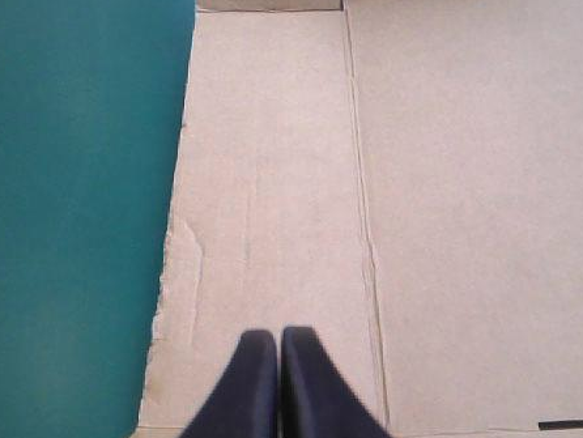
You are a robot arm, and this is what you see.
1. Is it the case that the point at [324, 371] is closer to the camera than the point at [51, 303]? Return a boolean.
True
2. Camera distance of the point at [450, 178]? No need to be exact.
35 centimetres
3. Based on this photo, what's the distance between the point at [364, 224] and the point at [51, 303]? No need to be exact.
16 centimetres
